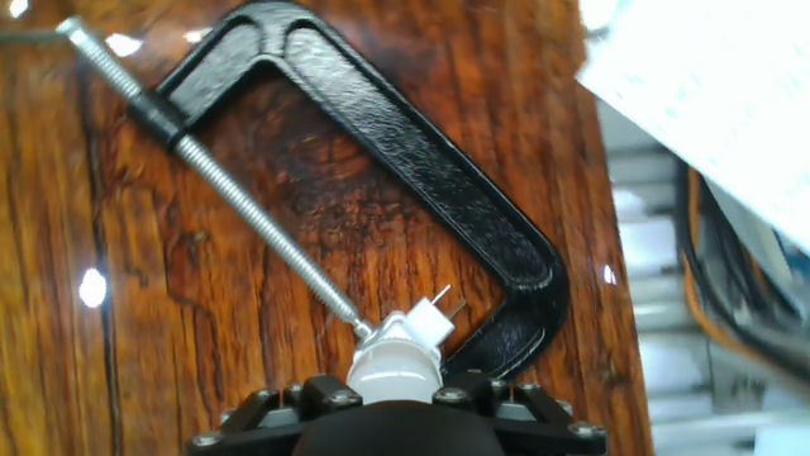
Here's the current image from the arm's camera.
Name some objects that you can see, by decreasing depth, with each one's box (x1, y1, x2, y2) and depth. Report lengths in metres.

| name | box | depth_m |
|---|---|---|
| black metal C-clamp | [59, 1, 568, 377] | 0.373 |
| white paper sheet | [577, 0, 810, 255] | 0.303 |

